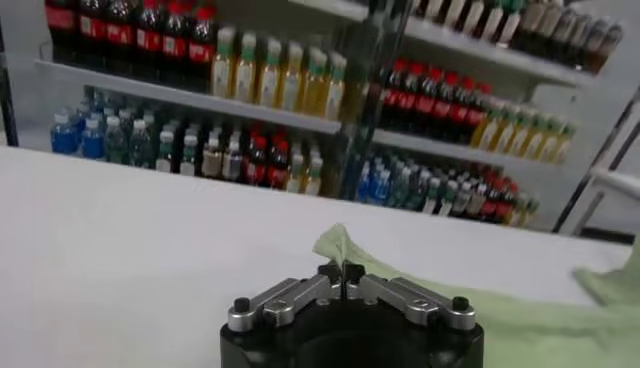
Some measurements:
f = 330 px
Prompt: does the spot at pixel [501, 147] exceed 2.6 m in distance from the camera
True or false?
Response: False.

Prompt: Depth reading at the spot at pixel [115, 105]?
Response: Approximately 1.131 m.

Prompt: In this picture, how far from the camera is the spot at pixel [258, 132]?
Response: Approximately 1.183 m.

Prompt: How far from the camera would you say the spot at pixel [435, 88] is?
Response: Approximately 1.156 m.

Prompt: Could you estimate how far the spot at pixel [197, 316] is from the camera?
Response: Approximately 0.225 m.

